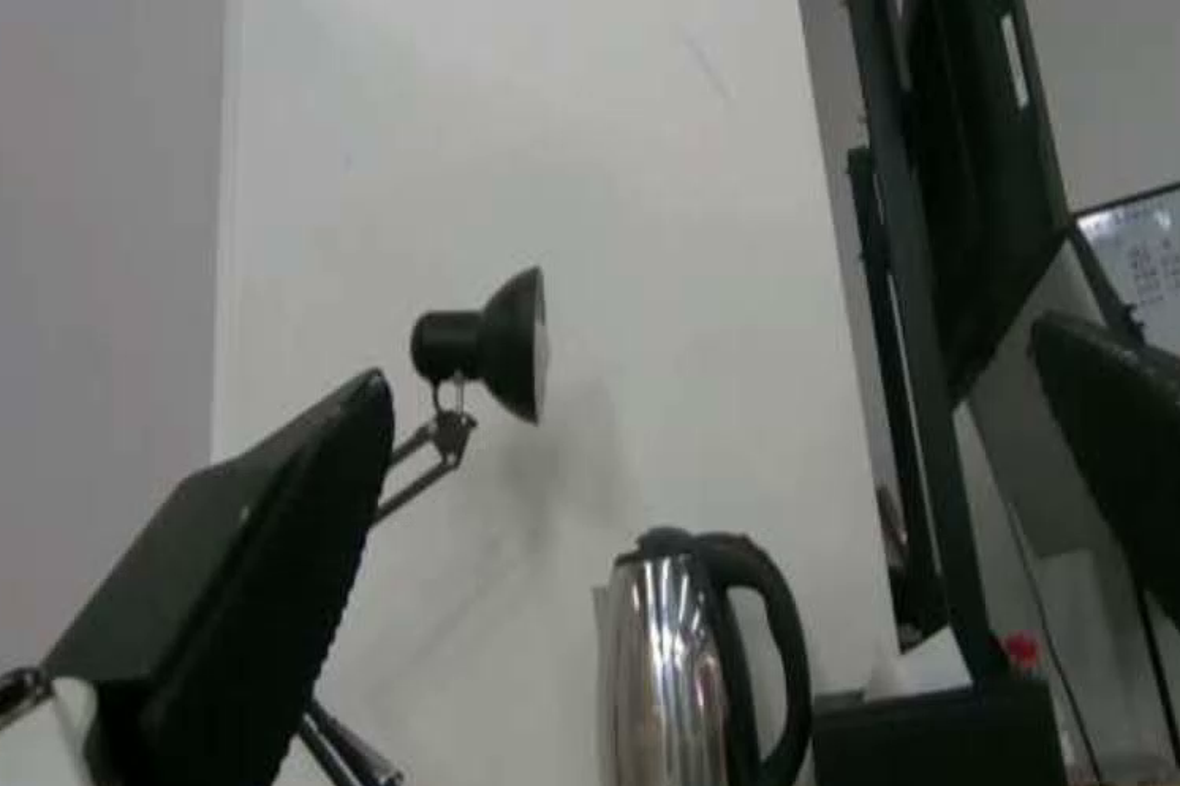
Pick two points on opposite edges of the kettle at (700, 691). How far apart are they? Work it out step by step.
Physical size ≈ 20.1 cm
Opposite edges: (598, 691), (809, 691)
Size in pixels = 809 - 598 = 211 px
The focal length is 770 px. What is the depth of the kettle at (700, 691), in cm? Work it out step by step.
Distance = focal length · physical size / size in pixels = 770 · 20.1 / 211 = 73.4 cm
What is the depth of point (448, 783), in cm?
92.9
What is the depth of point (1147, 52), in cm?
250.4
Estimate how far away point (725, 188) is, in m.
0.91
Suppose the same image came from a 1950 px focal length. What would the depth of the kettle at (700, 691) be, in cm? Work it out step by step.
Distance = focal length · physical size / size in pixels = 1950 · 20.1 / 211 = 185.8 cm
